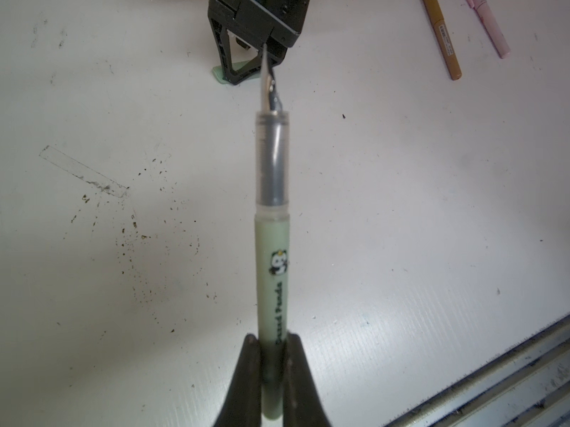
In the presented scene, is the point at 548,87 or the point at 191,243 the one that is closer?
the point at 191,243

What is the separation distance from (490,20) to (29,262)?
1.982 ft

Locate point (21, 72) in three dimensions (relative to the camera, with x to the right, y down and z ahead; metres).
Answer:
(-0.261, -0.130, 0.221)

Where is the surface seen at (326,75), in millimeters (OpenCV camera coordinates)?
(48, -154, 287)

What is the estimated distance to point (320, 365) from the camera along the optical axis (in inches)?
8.46

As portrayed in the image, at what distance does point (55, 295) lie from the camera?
0.615 feet

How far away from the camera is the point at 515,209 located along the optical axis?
294mm

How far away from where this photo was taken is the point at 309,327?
0.723 ft

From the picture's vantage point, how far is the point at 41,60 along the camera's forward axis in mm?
228

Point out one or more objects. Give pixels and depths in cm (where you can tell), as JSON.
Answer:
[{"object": "tan pen", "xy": [445, 44], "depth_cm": 32.5}, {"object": "green pen", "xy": [271, 240]}]

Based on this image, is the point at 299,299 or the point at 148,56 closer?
the point at 299,299

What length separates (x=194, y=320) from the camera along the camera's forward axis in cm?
20.3

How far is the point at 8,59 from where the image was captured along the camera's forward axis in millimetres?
222

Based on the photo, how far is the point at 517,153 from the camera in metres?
0.314

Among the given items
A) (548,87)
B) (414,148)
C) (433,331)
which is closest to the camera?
(433,331)

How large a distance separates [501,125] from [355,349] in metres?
0.322

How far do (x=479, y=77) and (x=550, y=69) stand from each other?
0.126m
